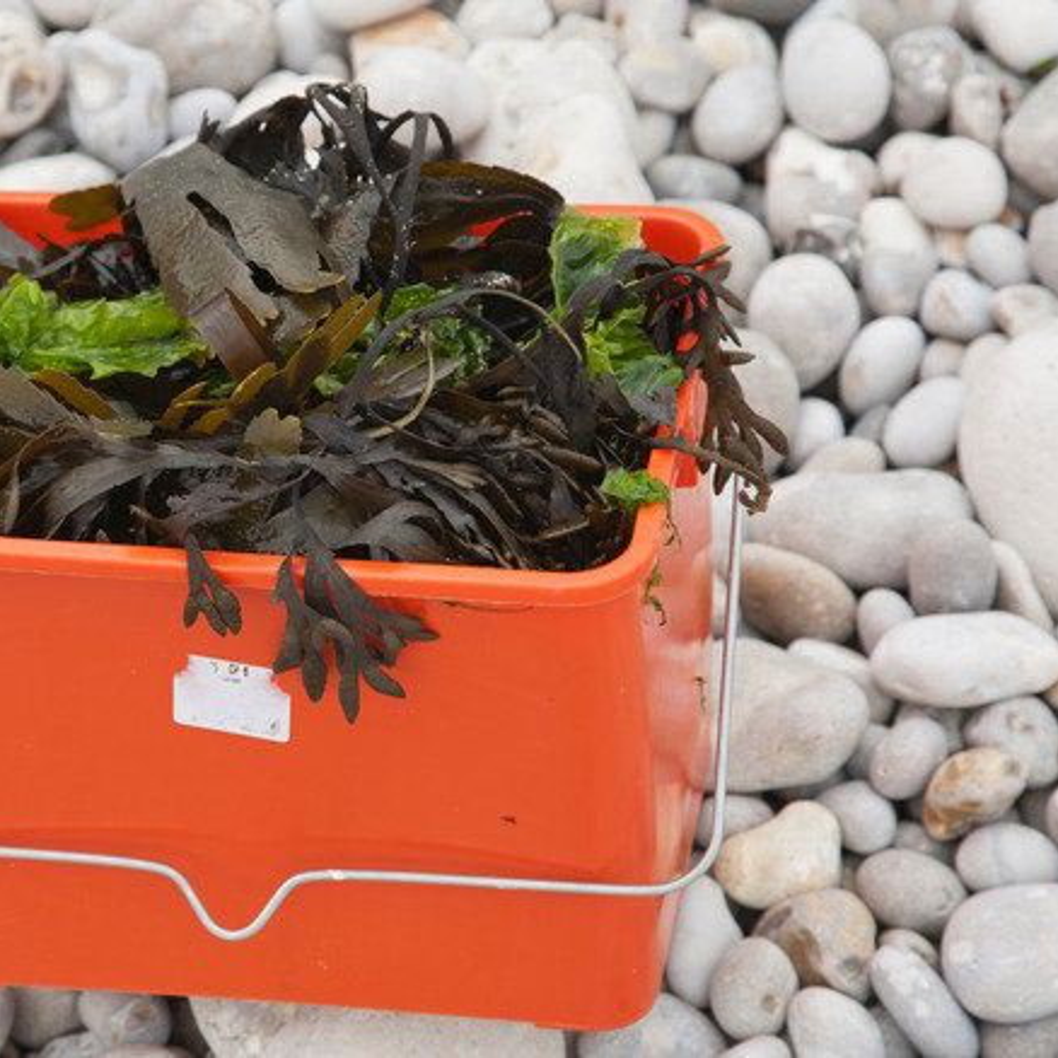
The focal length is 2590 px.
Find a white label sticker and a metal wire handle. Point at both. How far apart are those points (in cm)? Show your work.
White label sticker: at (233, 699), depth ~ 88.1 cm
Metal wire handle: at (315, 873), depth ~ 92.0 cm
Offset in the image plane ~ 7.0 cm
Depth offset = 92.0 - 88.1 = 3.9 cm
Total distance = sqrt(offset in the image plane**2 + depth offset**2) = sqrt(7.0**2 + 3.9**2) = 8.0 cm
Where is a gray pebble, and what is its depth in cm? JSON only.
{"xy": [1027, 950], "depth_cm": 104.6}
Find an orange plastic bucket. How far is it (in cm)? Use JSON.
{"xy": [269, 762], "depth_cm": 89.7}
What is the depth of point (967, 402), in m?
1.279
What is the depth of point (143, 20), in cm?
144.7
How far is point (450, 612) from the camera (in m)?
0.840
